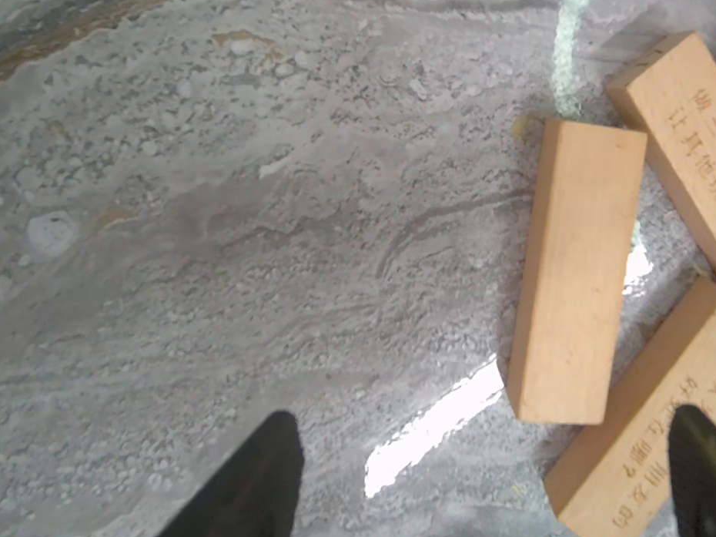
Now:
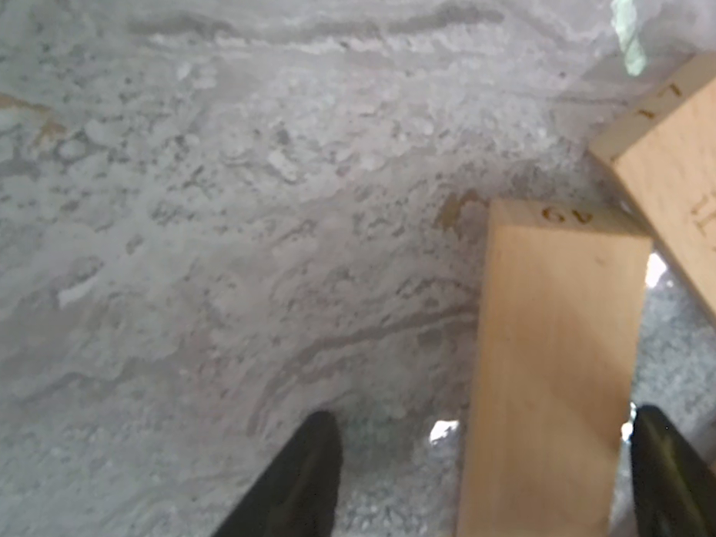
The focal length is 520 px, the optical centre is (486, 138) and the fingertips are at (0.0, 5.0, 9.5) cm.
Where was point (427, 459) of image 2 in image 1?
[494, 299]
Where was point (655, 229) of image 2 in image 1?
[649, 127]
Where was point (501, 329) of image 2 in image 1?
[559, 186]
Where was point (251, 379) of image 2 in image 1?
[382, 235]
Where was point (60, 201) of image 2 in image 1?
[271, 104]
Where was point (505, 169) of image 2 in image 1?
[554, 100]
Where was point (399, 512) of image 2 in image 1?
[473, 339]
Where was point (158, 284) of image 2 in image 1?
[329, 165]
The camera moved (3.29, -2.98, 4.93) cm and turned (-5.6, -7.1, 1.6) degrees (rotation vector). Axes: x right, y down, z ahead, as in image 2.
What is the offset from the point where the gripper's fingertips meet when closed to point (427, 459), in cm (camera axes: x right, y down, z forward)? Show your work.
Same point in image 1: (494, 299)
Lens distortion: small
With the camera's turn undone = (494, 299) rotated by (5.6, 7.1, -1.6) degrees = (562, 245)
Parallax in y = 245 − 459 = -214 px
Pixels from centre = 245 − 138 = 107 px
Depth = (focal length × move down − pixels from centre × move ahead) / parallax = (520 × (-2.98) − 107 × 4.93) / (-214) = (-1549.6 − 527.51) / (-214) = -2077.11 / (-214) = 9.7 cm
Right of the camera ≈ -1.1 cm
Down from the camera ≈ 5.6 cm
Offset = (right, down, depth) − fingertips = (-1.1, 5.6, 9.7) − (0.0, 5.0, 9.5) = (-1.1, 0.6, 0.2) cm
Would closing now pinch that exact spot? yes
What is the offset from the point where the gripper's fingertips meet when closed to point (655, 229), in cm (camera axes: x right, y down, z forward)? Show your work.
Same point in image 1: (649, 127)
Lens distortion: small
With the camera's turn undone = (649, 127) rotated by (5.6, 7.1, -1.6) degrees = (723, 68)
Parallax in y = 68 − 229 = -161 px
Pixels from centre = 68 − 138 = -70 px
Depth = (focal length × move down − pixels from centre × move ahead) / parallax = (520 × (-2.98) − (-70) × 4.93) / (-161) = (-1549.6 − (-345.1)) / (-161) = -1204.5 / (-161) = 7.5 cm
Right of the camera = (x − centre x) × depth / focal length = (655 − 486) × 7.5 / 520 = 2.4 cm
Down from the camera = (y − centre y) × depth / focal length = (229 − 138) × 7.5 / 520 = 1.3 cm
Offset = (right, down, depth) − fingertips = (2.4, 1.3, 7.5) − (0.0, 5.0, 9.5) = (2.4, -3.7, -2.0) cm
Would closing now pinch that exact spot? no
